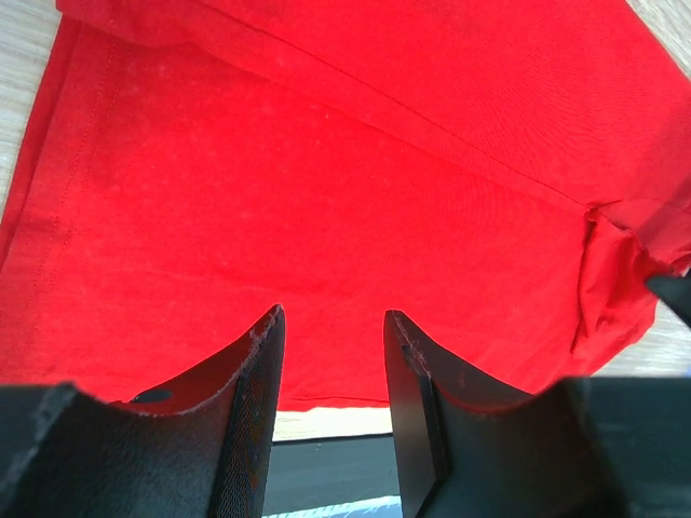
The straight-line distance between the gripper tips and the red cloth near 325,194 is 4 inches.
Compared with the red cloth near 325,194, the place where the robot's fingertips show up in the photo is lower.
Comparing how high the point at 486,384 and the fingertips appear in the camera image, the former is lower.
